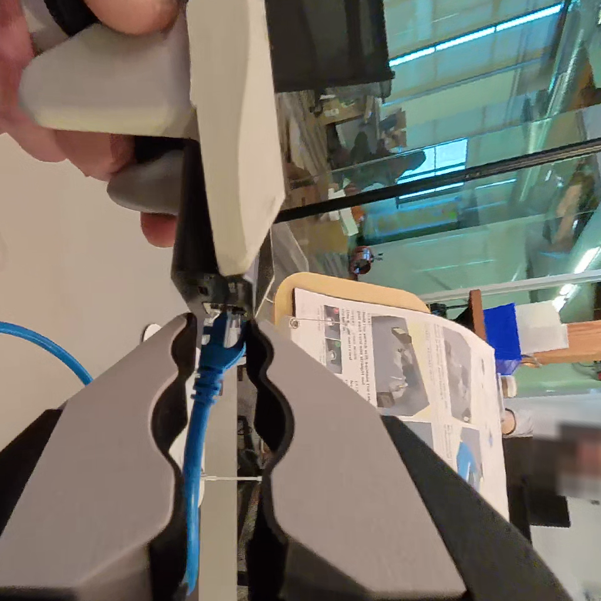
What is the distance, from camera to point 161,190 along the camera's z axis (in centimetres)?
16.6

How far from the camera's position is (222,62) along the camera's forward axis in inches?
3.93

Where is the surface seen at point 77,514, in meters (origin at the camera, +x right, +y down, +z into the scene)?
(-0.035, 0.033, 0.064)

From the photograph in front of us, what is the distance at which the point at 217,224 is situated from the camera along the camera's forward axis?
0.328 ft

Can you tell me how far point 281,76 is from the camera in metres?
1.38

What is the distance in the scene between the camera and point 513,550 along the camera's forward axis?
0.232ft

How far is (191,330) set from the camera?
11.9 cm

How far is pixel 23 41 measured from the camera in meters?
0.14

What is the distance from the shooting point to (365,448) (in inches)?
3.42

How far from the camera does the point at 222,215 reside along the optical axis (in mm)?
100
